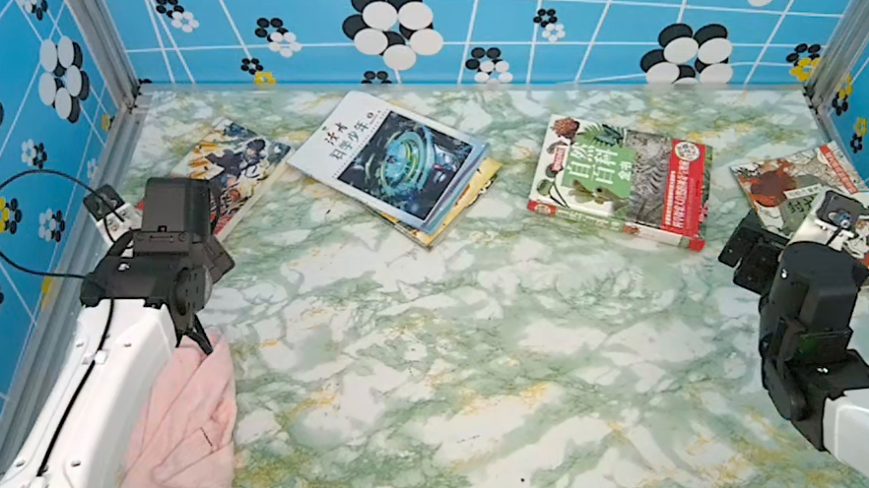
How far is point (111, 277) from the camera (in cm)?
57.5
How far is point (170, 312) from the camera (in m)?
0.567
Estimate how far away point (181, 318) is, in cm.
59.3
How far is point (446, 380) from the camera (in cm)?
90.6
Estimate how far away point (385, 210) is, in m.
1.053
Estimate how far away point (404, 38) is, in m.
1.195
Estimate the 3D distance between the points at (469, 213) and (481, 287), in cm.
12.4
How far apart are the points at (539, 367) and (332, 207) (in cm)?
37.5
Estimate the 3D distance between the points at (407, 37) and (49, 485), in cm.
87.6
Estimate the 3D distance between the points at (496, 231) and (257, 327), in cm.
35.4
